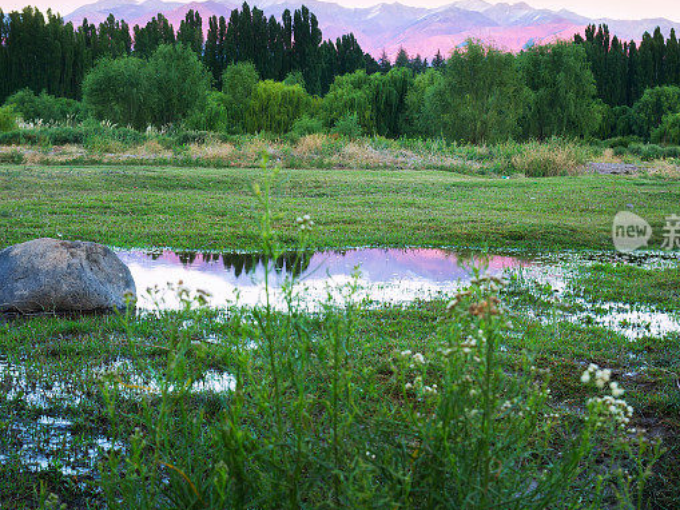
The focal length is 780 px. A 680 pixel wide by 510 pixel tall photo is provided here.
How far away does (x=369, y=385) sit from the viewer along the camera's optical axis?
2.63 m

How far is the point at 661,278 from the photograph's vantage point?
31.0ft

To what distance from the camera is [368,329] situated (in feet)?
21.2

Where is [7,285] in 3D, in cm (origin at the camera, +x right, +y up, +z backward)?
(-300, -27, -724)

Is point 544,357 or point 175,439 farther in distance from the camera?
point 544,357

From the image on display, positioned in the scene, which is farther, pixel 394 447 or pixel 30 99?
pixel 30 99

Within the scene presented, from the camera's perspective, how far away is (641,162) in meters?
35.3

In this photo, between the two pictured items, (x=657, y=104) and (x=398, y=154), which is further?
(x=657, y=104)

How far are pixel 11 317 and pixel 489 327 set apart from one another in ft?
19.2

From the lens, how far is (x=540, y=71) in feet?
180

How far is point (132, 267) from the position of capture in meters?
9.93

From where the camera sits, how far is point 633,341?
640 centimetres

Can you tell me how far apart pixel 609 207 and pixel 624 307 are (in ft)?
32.4

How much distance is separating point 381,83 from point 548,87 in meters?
15.0

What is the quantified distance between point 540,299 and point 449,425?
5.70 meters

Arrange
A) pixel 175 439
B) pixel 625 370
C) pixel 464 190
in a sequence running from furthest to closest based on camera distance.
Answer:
pixel 464 190 > pixel 625 370 > pixel 175 439

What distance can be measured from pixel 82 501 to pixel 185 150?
27.7m

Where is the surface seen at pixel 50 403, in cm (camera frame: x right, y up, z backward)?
(-175, -90, -484)

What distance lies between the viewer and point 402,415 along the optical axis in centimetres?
268

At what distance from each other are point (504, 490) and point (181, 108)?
4994 cm

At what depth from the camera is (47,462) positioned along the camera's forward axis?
4071 mm

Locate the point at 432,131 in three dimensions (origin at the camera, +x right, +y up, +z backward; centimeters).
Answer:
(643, 861, -5410)

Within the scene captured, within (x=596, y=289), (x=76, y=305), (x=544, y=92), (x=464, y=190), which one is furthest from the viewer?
(x=544, y=92)
